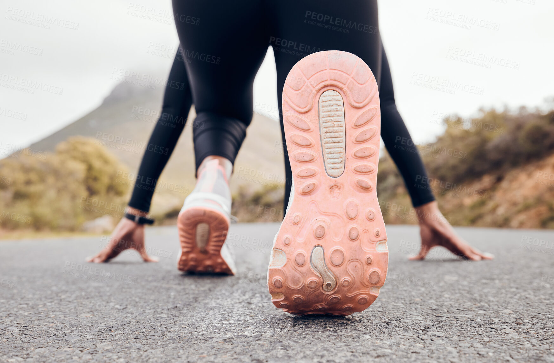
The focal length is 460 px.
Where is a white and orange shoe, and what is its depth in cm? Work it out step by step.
Location: (329, 190)
Edge pixels: (327, 312), (334, 52)
Apparent size = sqrt((334 - 327)^2 + (312 - 52)^2) = 260 px
True size: about 25.0 cm
Depth = focal length * true size / apparent size = 460 * 25.0 / 260 = 44.2 cm
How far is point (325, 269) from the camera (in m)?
0.425
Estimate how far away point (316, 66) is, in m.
0.460
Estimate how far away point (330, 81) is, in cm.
45.6
